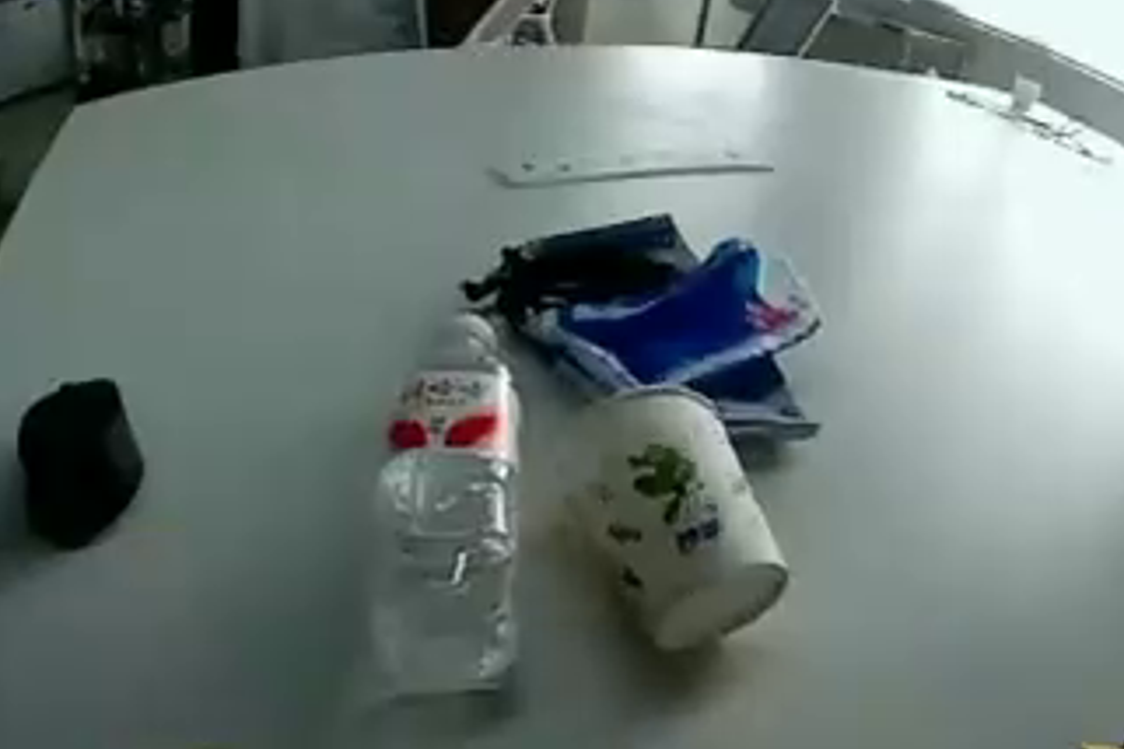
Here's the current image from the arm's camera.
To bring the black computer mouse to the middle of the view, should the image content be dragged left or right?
right
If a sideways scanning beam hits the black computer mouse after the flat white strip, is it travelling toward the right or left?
left
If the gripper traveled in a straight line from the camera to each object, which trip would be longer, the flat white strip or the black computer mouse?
the flat white strip
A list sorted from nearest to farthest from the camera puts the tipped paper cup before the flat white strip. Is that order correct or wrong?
correct
